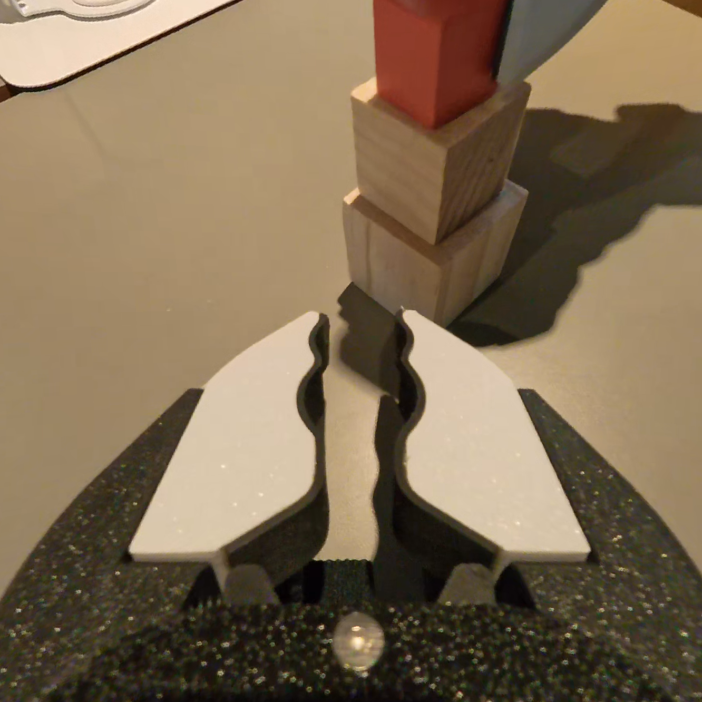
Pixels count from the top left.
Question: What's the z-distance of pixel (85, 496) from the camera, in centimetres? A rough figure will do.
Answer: 7 centimetres

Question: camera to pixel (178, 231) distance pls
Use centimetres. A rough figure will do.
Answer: 23 centimetres

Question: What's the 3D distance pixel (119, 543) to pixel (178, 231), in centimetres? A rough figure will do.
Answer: 20 centimetres

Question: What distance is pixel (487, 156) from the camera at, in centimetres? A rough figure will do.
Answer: 13 centimetres

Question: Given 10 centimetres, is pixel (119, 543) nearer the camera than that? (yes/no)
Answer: Yes

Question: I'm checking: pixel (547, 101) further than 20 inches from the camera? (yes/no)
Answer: No

